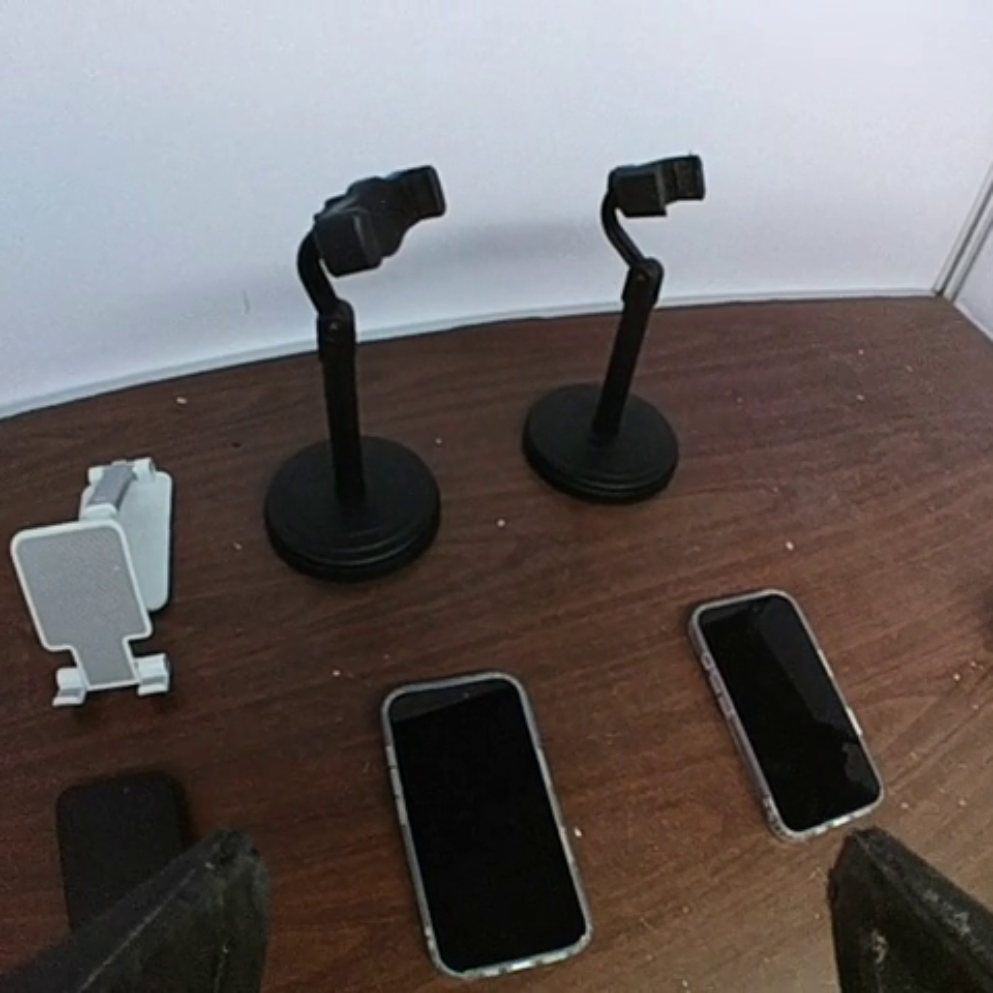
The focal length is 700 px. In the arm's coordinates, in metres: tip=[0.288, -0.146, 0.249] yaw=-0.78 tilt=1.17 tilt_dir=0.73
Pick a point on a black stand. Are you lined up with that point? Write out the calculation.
Black stand: pixel (352, 505)
Spot straight below the gripper: (482, 986)
Gap right in the image ≈ -0.094 m
Gap up in the image ≈ 0.261 m
Image right, in the arm's axes = (cos(yaw), sin(yaw)) = (cos(-0.78), sin(-0.78)) = (0.711, -0.703)
Image up, in the arm's axes = (-sin(yaw), cos(yaw)) = (0.703, 0.711)
Move = gap right · image right + gap up · image up = -0.094 · (0.711, -0.703) + 0.261 · (0.703, 0.711) = (0.117, 0.252) m
Goal = tip + move = (0.288, -0.146) + (0.117, 0.252) = (0.405, 0.106) m
Distance to move = √(0.117² + 0.252²) = 0.278 m
Lined up (within 0.02 m)? 0.278 ≥ 0.02, so no
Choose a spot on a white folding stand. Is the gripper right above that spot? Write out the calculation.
White folding stand: pixel (96, 574)
Spot straight below the gripper: (482, 986)
Gap right in the image ≈ -0.208 m
Gap up in the image ≈ 0.156 m
Image right, in the arm's axes = (cos(yaw), sin(yaw)) = (cos(-0.78), sin(-0.78)) = (0.711, -0.703)
Image up, in the arm's axes = (-sin(yaw), cos(yaw)) = (0.703, 0.711)
Move = gap right · image right + gap up · image up = -0.208 · (0.711, -0.703) + 0.156 · (0.703, 0.711) = (-0.038, 0.257) m
Goal = tip + move = (0.288, -0.146) + (-0.038, 0.257) = (0.250, 0.111) m
Distance to move = √((-0.038)² + 0.257²) = 0.260 m
Lined up (within 0.02 m)? 0.260 ≥ 0.02, so no
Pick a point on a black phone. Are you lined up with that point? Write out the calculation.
Black phone: pixel (123, 826)
Spot straight below the gripper: (482, 986)
Gap right in the image ≈ -0.180 m
Gap up in the image ≈ 0.050 m
Image right, in the arm's axes = (cos(yaw), sin(yaw)) = (cos(-0.78), sin(-0.78)) = (0.711, -0.703)
Image up, in the arm's axes = (-sin(yaw), cos(yaw)) = (0.703, 0.711)
Move = gap right · image right + gap up · image up = -0.180 · (0.711, -0.703) + 0.050 · (0.703, 0.711) = (-0.093, 0.162) m
Goal = tip + move = (0.288, -0.146) + (-0.093, 0.162) = (0.195, 0.016) m
Distance to move = √((-0.093)² + 0.162²) = 0.187 m
Lined up (within 0.02 m)? 0.187 ≥ 0.02, so no
